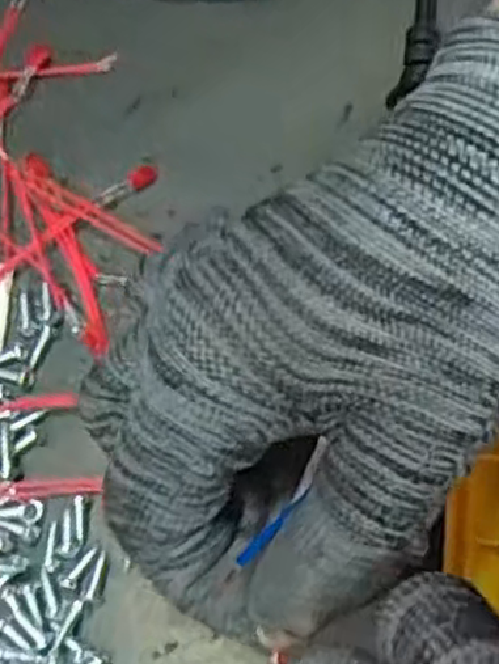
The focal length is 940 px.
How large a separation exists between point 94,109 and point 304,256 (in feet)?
0.518

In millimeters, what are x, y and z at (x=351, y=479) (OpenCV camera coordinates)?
(19, 28, 176)

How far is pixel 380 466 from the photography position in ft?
0.568

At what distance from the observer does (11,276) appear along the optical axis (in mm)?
292

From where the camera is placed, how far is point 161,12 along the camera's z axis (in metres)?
0.314

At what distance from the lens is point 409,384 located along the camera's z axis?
0.559ft

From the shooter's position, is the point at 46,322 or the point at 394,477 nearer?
the point at 394,477

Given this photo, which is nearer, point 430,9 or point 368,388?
point 368,388

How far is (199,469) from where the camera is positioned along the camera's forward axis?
0.181 m

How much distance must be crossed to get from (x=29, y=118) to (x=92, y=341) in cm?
7.9

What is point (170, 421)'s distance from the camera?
17.9 centimetres

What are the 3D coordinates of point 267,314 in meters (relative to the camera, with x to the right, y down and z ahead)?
(0.004, -0.003, 0.171)

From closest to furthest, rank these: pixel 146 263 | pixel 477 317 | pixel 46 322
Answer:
pixel 477 317 → pixel 146 263 → pixel 46 322

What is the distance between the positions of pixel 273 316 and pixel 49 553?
12.7cm

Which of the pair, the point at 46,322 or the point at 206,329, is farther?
the point at 46,322

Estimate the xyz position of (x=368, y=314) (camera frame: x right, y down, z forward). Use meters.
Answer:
(0.022, -0.003, 0.170)

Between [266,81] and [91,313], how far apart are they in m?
0.093

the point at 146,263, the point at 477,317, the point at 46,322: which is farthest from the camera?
the point at 46,322

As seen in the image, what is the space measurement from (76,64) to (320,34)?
0.079 metres

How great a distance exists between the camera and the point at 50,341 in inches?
11.18

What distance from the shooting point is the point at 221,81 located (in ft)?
1.003

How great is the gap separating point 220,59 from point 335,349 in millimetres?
165

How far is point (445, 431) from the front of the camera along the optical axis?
6.74 inches
